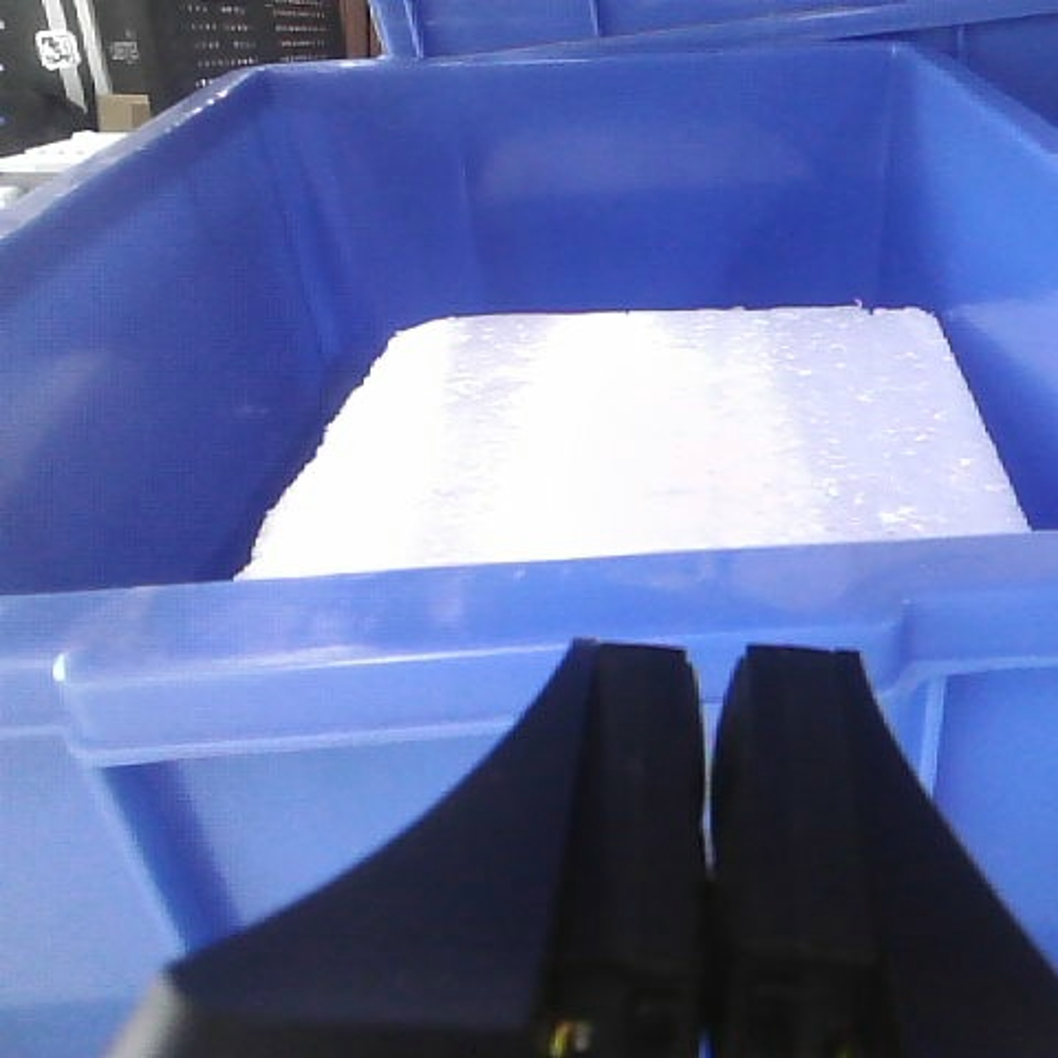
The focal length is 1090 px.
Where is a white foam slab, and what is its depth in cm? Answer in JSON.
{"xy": [640, 439], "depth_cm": 39.8}
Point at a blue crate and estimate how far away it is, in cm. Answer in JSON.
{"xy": [730, 618], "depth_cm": 15.7}
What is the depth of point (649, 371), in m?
0.452
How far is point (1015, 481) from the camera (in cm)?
40.4
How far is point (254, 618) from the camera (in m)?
0.162
